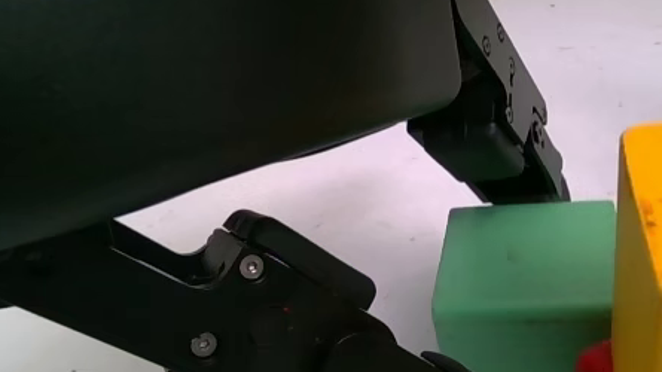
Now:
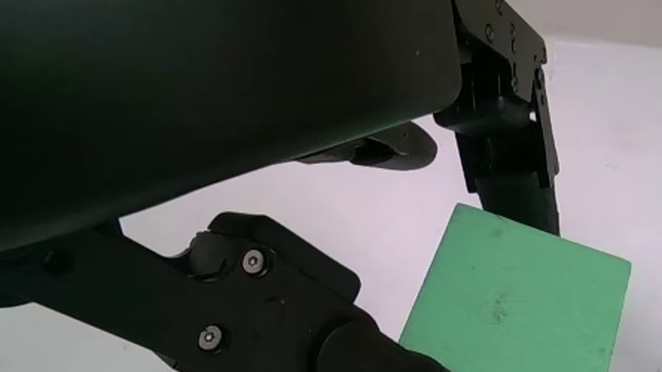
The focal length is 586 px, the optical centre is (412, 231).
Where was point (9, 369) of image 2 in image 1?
out of view
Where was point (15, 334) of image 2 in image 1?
out of view
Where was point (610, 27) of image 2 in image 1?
out of view
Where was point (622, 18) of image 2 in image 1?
out of view
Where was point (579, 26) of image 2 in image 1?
out of view
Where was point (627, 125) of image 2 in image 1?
out of view
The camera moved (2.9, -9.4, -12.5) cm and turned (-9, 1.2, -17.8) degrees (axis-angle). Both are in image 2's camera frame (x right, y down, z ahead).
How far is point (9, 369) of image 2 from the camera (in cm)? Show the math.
Same point in image 1: out of view, so can't triangulate
Depth ~ 33.4 cm
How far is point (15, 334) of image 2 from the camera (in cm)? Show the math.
Same point in image 1: out of view, so can't triangulate
Depth ~ 35.0 cm
